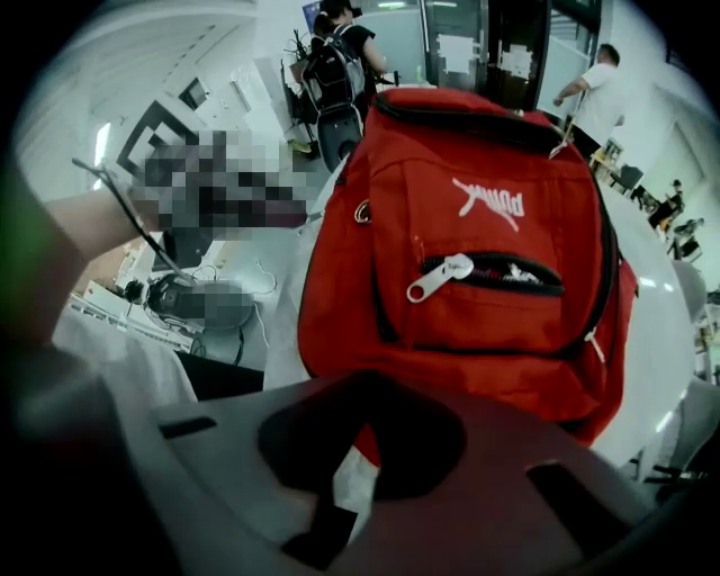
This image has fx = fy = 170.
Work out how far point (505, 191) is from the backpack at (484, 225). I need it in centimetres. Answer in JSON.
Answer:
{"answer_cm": 7.0}
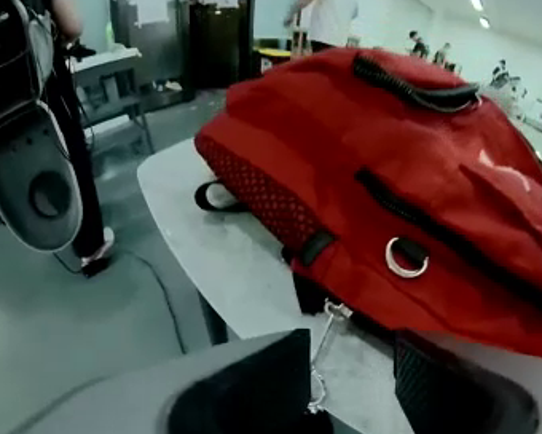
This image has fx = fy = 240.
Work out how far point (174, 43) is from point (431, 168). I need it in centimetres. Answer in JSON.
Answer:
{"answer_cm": 319.9}
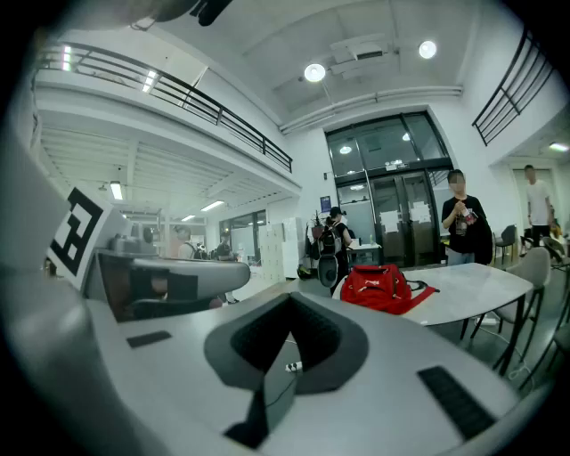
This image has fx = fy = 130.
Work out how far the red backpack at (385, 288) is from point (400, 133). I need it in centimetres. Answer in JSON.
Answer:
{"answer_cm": 458.3}
